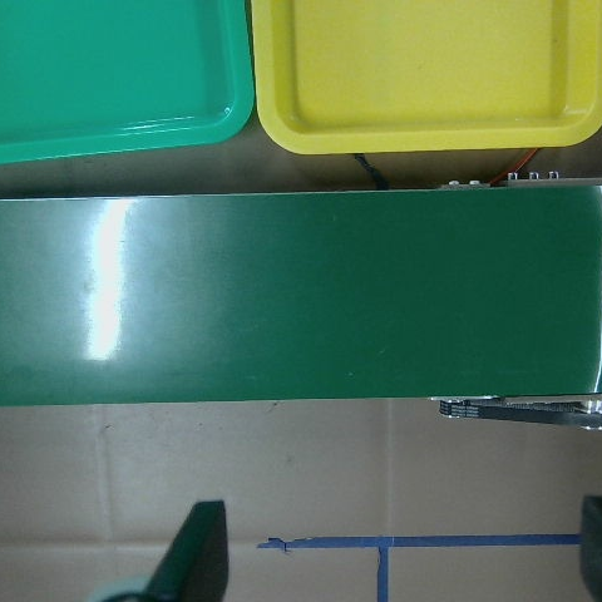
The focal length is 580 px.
[request] What's the lateral misalignment of the green tray at (x=58, y=78) relative to the jaws? Report lengths in millimetres. Use a full sentence.
[reply] The left/right displacement of the green tray at (x=58, y=78) relative to the tool tip is 247 mm left.
[request] How far to go forward till I'm level with the green tray at (x=58, y=78)? Report lengths in millimetres. Use a full sentence.
[reply] The forward distance from the fingertips along the gripper's axis to the green tray at (x=58, y=78) is 312 mm.
[request] In the gripper's frame, where vertically is the green tray at (x=58, y=78) compared with the gripper's line of pointing? Report lengths in millimetres. Use a full sentence.
[reply] The gripper's vertical error to the green tray at (x=58, y=78), expressed in its own frame, is 204 mm up.
